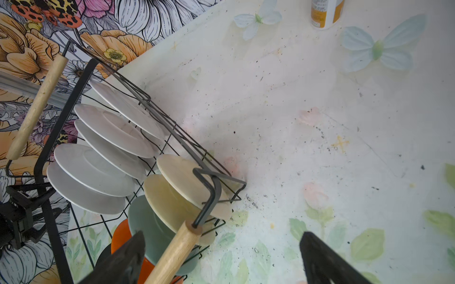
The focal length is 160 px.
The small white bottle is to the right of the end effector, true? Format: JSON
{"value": true}
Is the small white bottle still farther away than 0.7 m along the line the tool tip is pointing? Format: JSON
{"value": false}
